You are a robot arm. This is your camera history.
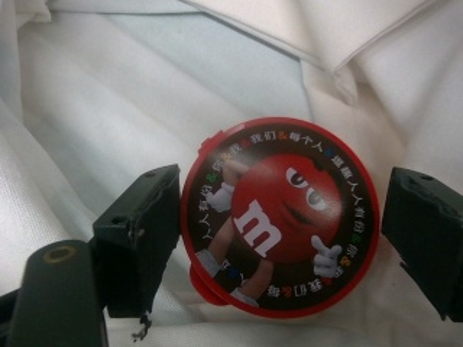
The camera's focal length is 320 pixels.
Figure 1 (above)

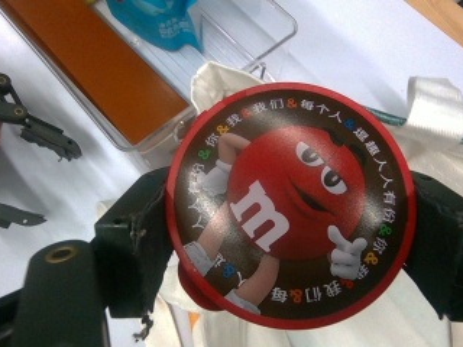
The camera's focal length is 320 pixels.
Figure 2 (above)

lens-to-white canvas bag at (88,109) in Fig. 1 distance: 180 millimeters.
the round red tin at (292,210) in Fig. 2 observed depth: 82 millimeters.
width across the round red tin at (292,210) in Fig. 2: 64 millimeters.
